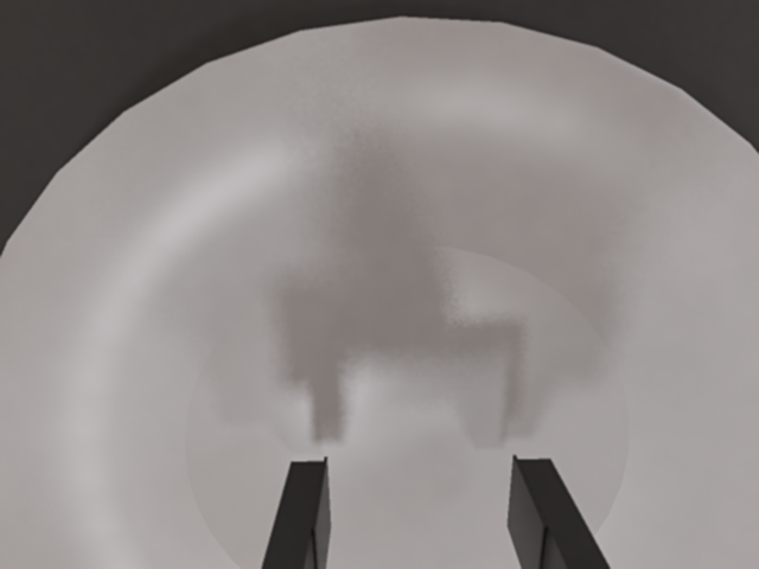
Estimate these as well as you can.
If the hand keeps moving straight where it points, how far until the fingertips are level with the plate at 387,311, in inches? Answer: About 0.9 inches, forward only.
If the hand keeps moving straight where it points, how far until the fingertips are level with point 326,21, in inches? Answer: About 1.1 inches, forward only.
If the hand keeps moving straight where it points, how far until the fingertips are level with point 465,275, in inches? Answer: About 0.9 inches, forward only.
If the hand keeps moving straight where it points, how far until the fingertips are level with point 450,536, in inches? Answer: About 0.9 inches, forward only.
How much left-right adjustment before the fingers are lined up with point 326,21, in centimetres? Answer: About 2.5 centimetres to the left.
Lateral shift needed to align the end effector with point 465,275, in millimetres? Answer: Estimate: 14 millimetres to the right.
